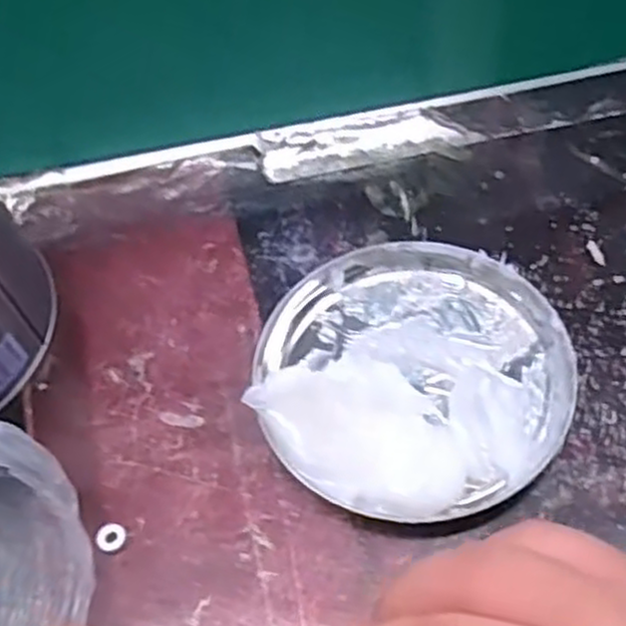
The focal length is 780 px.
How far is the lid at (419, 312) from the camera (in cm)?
31.6
